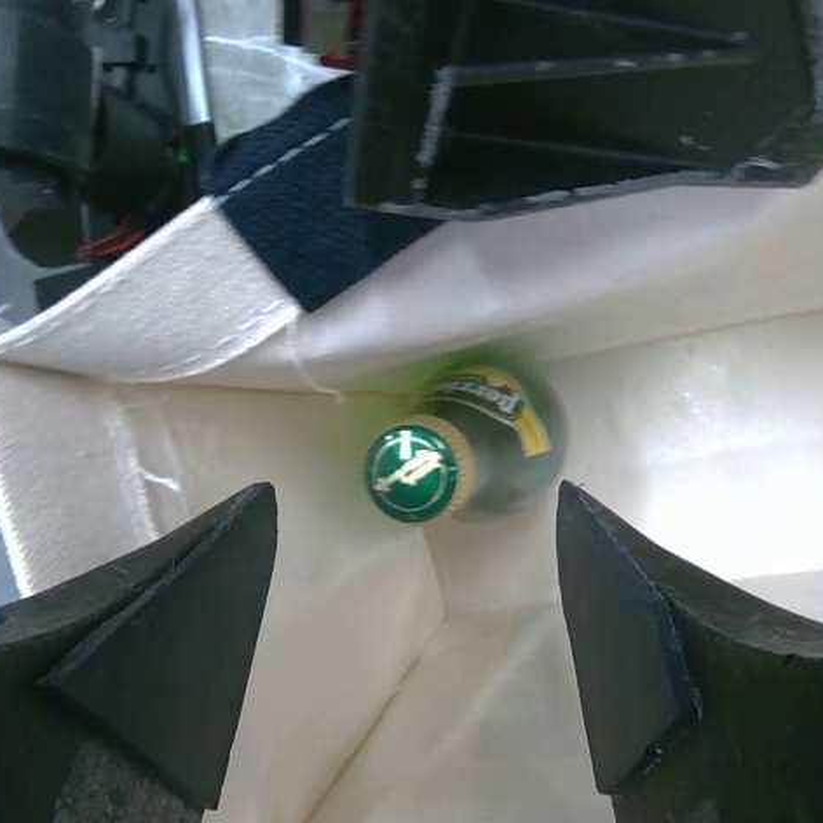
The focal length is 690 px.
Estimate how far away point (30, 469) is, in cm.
12.2
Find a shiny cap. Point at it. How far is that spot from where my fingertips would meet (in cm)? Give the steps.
Where the fingertips would meet: pixel (412, 499), depth ~ 14.9 cm
Shiny cap: pixel (421, 462), depth ~ 17.4 cm
Ahead = object depth - fingertip depth = 17.4 - 14.9 = 2.5 cm
Right of the fingertips ~ 0.1 cm
Down from the fingertips ~ -0.6 cm
Total distance = sqrt(ahead**2 + right**2 + down**2) = sqrt(2.5**2 + 0.1**2 + (-0.6)**2) = 2.6 cm
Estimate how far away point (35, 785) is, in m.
0.065
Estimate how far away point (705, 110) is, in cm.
10.6
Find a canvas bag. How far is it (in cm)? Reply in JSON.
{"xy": [759, 356], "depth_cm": 32.5}
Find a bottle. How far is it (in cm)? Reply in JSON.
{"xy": [461, 469], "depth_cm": 17.6}
